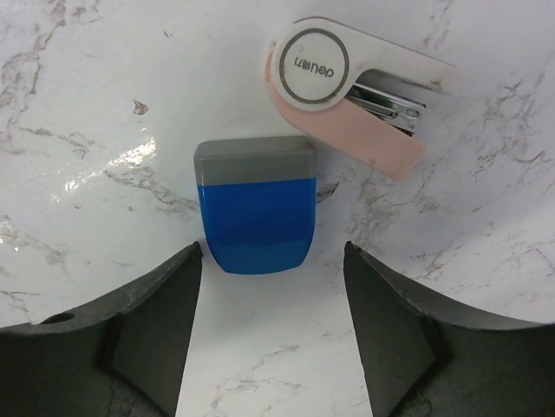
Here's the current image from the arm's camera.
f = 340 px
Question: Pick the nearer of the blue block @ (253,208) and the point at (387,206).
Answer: the blue block @ (253,208)

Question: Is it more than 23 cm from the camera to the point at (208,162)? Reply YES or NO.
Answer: NO

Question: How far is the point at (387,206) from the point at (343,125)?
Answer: approximately 5.8 cm

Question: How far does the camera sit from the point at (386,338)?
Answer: approximately 9.4 cm

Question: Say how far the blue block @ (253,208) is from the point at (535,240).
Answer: approximately 15.0 cm

